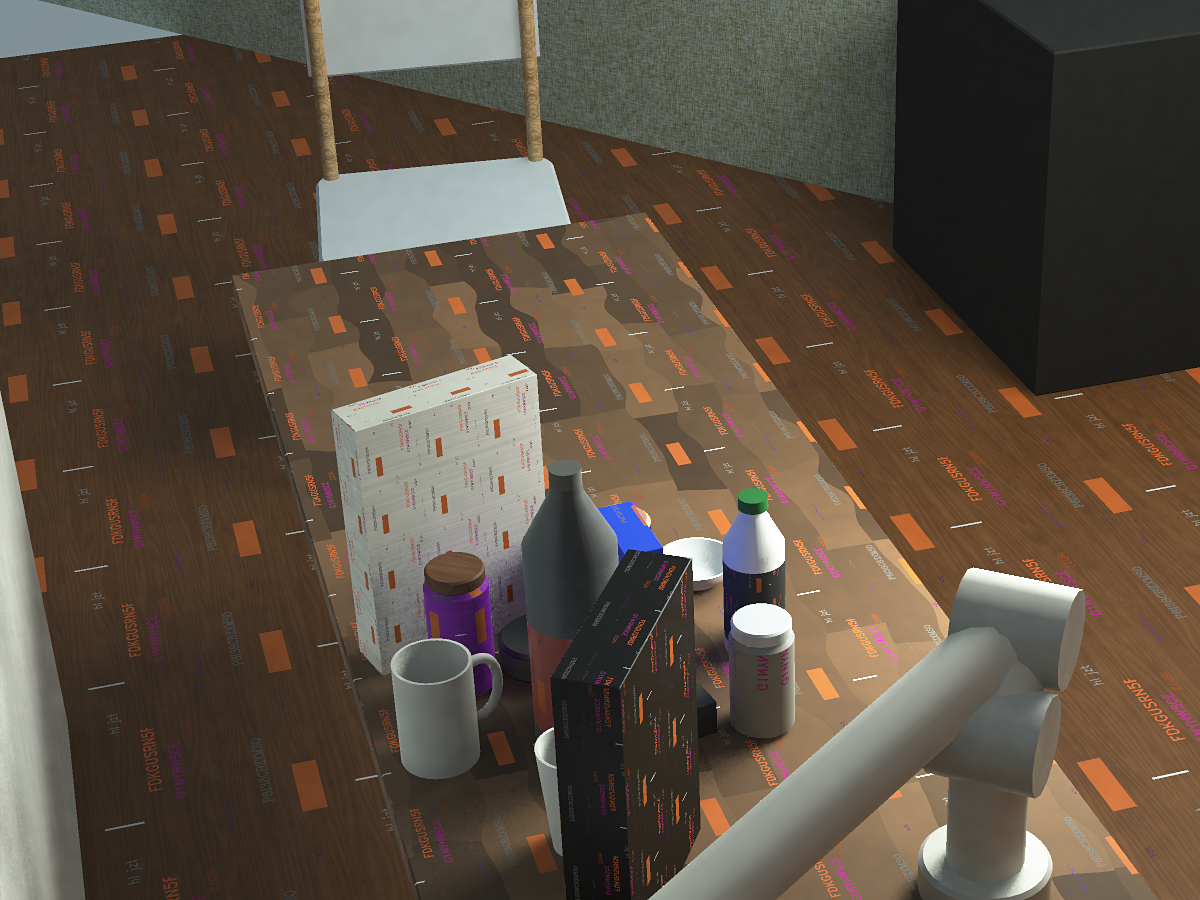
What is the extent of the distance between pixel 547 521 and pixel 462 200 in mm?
2051

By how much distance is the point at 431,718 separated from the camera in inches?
81.36

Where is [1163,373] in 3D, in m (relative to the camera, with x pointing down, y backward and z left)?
(-0.147, -4.241, -1.080)

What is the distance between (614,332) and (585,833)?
1.209 meters

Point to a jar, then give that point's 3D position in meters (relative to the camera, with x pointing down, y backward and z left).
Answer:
(762, 671), at (0.209, -2.086, -0.153)

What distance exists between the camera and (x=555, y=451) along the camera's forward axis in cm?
264.4

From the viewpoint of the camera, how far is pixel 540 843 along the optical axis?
6.600 ft

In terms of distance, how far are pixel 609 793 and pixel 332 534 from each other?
2.669 feet

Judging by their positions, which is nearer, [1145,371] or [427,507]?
[427,507]

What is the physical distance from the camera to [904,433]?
160.86 inches

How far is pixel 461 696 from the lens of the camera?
2.069m

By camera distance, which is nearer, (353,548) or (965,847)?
(965,847)

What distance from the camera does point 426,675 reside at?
2.130 metres

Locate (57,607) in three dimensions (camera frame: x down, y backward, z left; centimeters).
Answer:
(26.4, -370.4, 90.8)

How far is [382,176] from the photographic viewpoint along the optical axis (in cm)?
408.1

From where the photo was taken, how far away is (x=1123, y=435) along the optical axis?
13.258 ft

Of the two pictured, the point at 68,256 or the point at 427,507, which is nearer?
the point at 427,507

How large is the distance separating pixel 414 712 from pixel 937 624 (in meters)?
0.571
